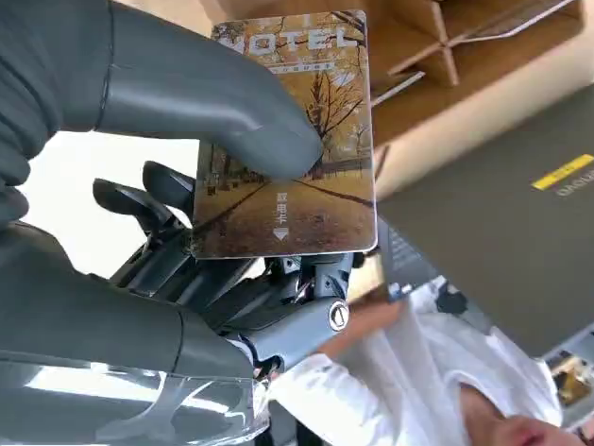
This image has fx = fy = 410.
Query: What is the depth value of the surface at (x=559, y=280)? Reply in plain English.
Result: Looking through the camera, the surface at (x=559, y=280) is about 33.2 centimetres away.
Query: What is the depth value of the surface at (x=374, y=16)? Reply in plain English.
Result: Looking through the camera, the surface at (x=374, y=16) is about 26.4 centimetres away.
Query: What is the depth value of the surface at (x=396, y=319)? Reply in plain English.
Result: Looking through the camera, the surface at (x=396, y=319) is about 70.5 centimetres away.
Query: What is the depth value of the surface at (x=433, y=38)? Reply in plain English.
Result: Looking through the camera, the surface at (x=433, y=38) is about 23.5 centimetres away.
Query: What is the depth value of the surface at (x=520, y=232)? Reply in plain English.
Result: Looking through the camera, the surface at (x=520, y=232) is about 38.3 centimetres away.
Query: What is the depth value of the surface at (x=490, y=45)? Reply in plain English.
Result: Looking through the camera, the surface at (x=490, y=45) is about 25.8 centimetres away.
